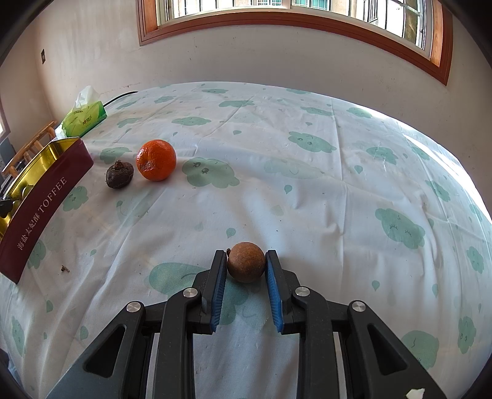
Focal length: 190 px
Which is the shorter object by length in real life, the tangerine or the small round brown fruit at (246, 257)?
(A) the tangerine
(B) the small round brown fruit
B
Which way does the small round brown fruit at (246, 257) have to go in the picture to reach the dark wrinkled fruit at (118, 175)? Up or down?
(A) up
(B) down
A
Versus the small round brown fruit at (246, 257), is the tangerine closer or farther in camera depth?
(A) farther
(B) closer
A
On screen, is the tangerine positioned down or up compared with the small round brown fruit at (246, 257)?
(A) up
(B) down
A
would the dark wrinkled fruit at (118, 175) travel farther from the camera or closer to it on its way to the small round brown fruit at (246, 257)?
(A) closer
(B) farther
A
